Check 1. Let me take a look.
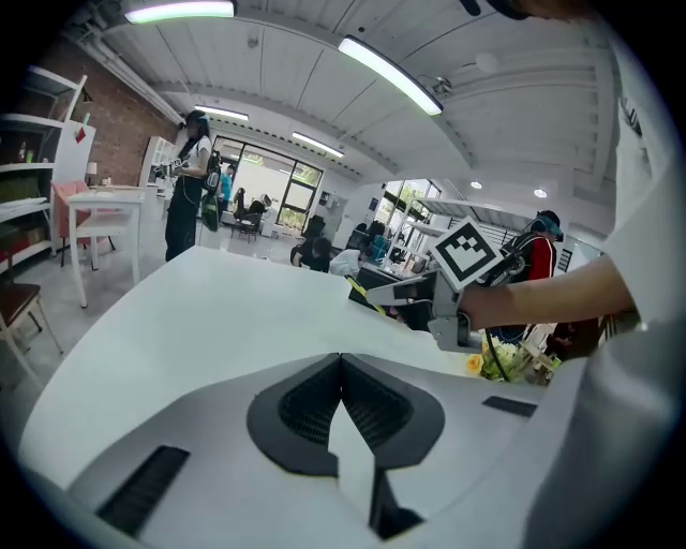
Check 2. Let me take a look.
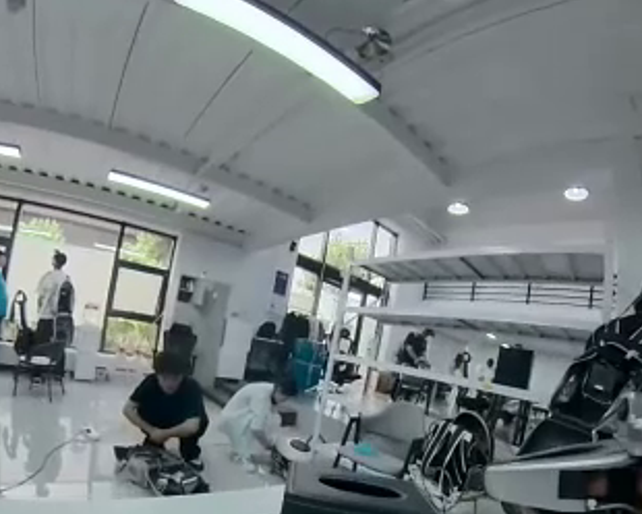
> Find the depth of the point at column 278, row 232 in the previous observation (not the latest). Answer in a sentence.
The depth is 4.76 metres.
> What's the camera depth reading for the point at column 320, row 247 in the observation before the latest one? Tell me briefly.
Maybe 2.08 metres.
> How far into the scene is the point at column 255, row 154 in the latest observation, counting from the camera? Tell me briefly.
About 3.42 metres from the camera.
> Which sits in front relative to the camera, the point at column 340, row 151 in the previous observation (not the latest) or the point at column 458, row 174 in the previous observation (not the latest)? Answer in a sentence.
The closer one is the point at column 458, row 174 in the previous observation (not the latest).
